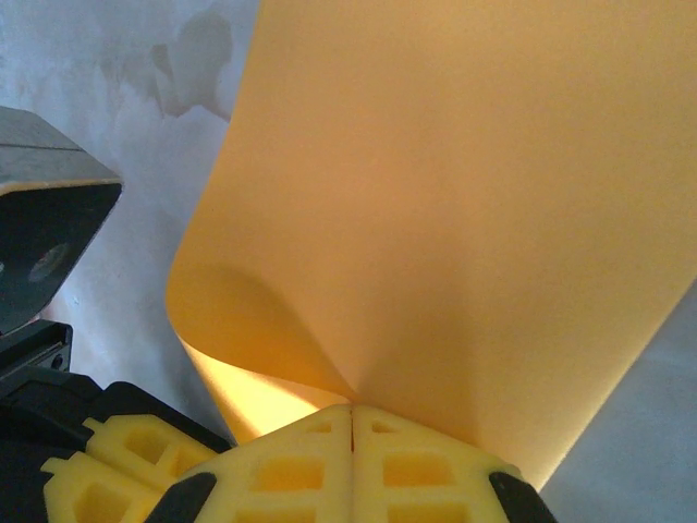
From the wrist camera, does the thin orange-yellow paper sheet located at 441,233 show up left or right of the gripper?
Right.

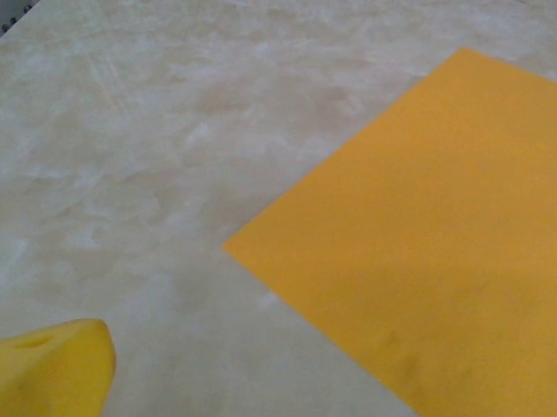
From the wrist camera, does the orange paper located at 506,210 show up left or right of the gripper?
Right.

